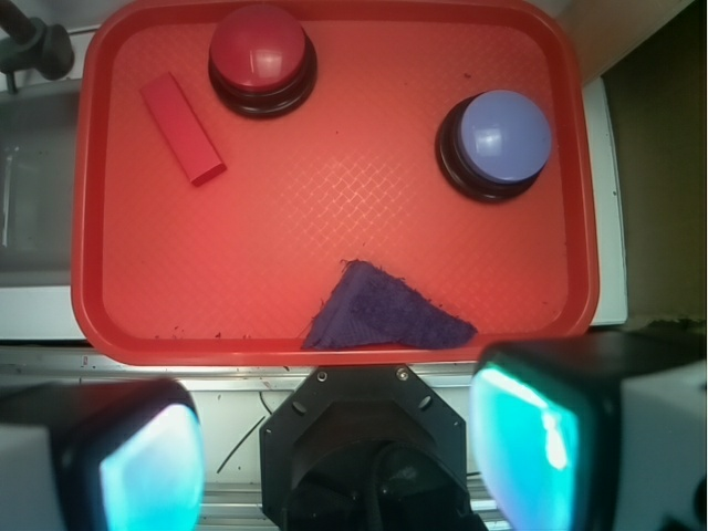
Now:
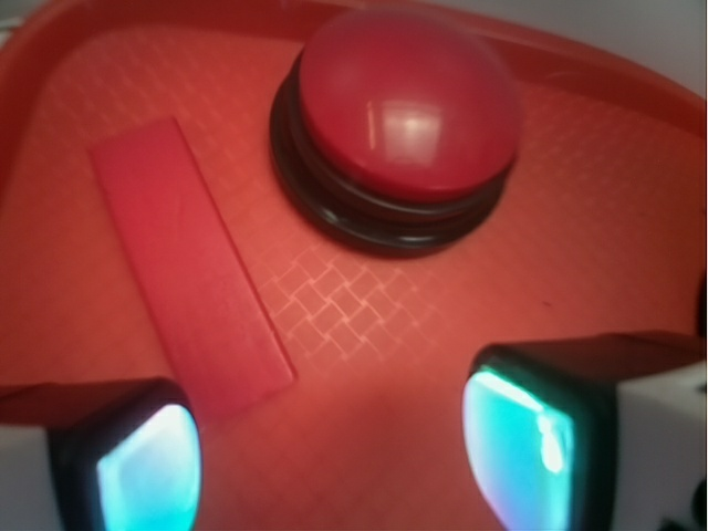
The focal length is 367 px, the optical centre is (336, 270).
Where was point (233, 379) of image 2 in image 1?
[201, 168]
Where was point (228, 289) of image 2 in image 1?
[197, 136]
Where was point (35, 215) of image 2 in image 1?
[122, 120]
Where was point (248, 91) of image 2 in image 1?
[201, 53]
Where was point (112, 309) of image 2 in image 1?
[157, 152]
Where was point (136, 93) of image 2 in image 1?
[153, 62]
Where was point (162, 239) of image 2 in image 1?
[171, 121]
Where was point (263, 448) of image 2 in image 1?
[217, 197]
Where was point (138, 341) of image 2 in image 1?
[168, 162]
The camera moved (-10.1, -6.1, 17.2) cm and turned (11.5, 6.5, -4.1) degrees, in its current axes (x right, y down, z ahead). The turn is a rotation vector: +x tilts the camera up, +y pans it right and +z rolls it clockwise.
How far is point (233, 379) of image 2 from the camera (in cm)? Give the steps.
Match in image 1: (201, 168)
Lens distortion: small
Corrected for the turn = (201, 168) rotated by (-11.5, -6.5, 4.1) degrees = (163, 230)
Parallax in y = 230 − 379 = -149 px
Pixels from centre = 230 − 270 = -40 px
Depth = (focal length × move down − pixels from centre × move ahead) ÷ parallax = (367 × (-6.1) − (-40) × 17.2) ÷ (-149) = (-2238.7 − (-688)) ÷ (-149) = -1550.7 ÷ (-149) = 10.4 cm
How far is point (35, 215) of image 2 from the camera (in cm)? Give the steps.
Match in image 1: (122, 120)
Lens distortion: too large to triangulate
Depth ≈ 11.3 cm
